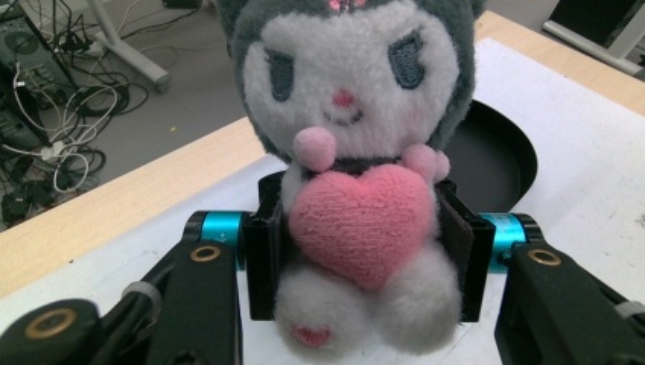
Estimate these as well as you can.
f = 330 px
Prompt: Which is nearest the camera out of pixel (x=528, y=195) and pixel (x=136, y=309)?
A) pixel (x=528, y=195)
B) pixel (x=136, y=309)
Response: B

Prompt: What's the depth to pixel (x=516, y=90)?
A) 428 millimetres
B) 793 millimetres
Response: A

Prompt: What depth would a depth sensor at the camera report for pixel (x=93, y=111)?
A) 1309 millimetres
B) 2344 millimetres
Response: A

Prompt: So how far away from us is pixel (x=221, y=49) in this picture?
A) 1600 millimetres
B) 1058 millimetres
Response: A

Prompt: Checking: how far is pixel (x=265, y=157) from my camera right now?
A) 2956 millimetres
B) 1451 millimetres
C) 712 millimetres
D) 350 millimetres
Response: D

